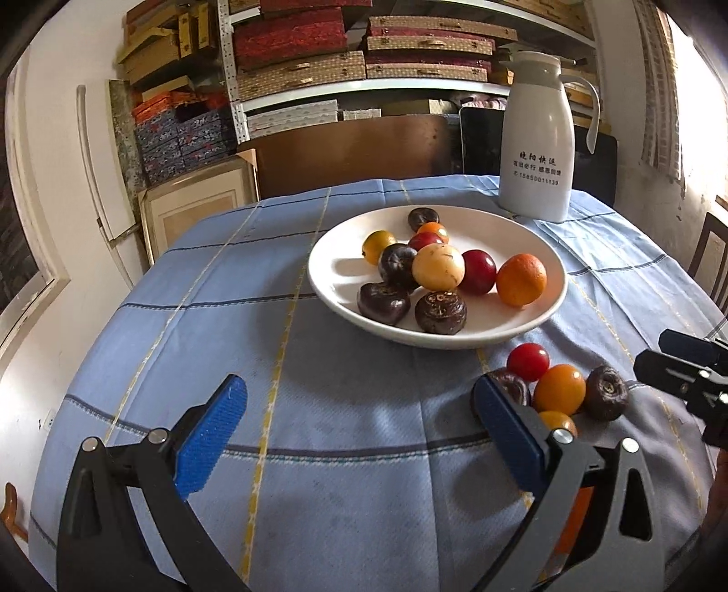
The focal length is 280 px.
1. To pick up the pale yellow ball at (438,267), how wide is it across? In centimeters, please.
4.3 cm
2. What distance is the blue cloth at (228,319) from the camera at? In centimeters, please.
26.9 cm
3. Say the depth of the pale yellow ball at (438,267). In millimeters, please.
211 mm
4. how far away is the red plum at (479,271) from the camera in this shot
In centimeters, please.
22.6 cm
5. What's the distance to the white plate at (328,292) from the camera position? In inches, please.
9.2 in
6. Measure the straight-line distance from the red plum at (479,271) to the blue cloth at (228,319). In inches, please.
9.8 in
